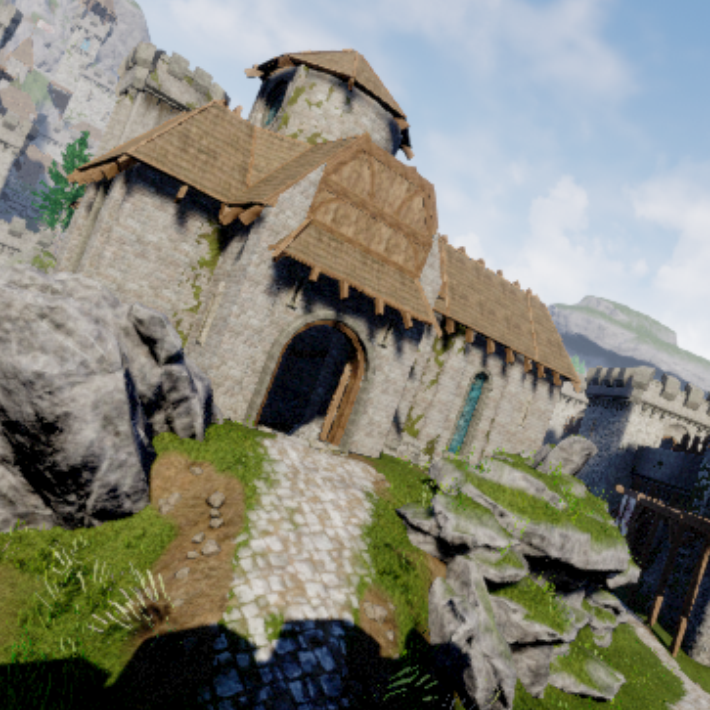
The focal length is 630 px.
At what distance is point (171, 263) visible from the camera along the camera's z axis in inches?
775

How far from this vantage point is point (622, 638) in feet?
73.0

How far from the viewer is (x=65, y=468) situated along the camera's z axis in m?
13.3

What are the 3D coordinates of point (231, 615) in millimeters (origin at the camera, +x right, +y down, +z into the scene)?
(-2033, 4452, 10976)

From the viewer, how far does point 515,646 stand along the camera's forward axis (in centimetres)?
1521

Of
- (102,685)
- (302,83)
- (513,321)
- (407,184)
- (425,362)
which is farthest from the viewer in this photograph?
(513,321)

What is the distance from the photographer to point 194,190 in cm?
1970

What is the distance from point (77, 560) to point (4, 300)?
207 inches

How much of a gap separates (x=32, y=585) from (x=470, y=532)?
360 inches

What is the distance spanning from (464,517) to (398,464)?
239 inches

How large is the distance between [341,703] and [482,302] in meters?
19.5

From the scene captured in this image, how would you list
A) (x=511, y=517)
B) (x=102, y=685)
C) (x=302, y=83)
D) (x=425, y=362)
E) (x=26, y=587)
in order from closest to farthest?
1. (x=102, y=685)
2. (x=26, y=587)
3. (x=511, y=517)
4. (x=302, y=83)
5. (x=425, y=362)

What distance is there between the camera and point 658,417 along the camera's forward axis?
5405 cm

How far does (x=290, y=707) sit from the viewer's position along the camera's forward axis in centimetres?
957

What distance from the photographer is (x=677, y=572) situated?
3237 cm

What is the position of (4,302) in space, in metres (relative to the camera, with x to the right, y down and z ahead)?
(-6.41, -0.96, 12.81)

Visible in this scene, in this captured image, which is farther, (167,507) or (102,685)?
(167,507)

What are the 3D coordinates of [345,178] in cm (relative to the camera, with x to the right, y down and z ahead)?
(-18, -518, 1888)

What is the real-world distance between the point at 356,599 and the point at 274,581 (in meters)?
1.69

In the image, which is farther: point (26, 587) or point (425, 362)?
point (425, 362)

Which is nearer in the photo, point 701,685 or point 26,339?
point 26,339

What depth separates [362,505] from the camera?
1574 centimetres

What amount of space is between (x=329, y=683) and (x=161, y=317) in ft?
27.5
